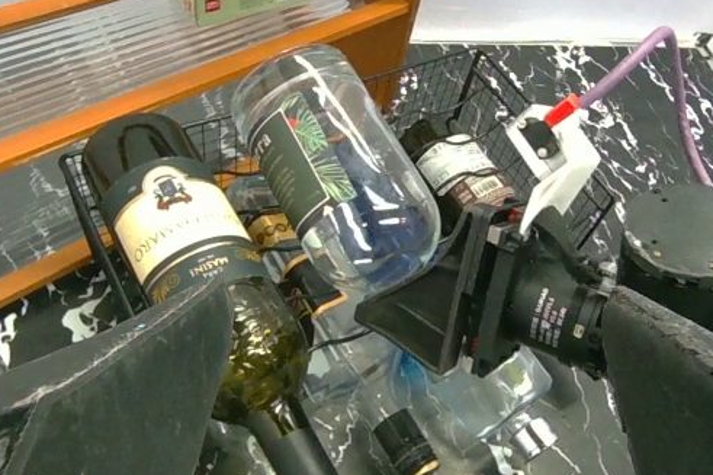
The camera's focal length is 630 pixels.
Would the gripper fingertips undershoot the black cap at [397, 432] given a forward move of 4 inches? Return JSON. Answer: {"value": false}
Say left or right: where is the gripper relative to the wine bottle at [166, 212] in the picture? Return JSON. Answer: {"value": "right"}
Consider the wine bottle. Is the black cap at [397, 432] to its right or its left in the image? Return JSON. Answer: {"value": "right"}
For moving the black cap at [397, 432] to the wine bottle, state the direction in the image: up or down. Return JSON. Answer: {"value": "up"}
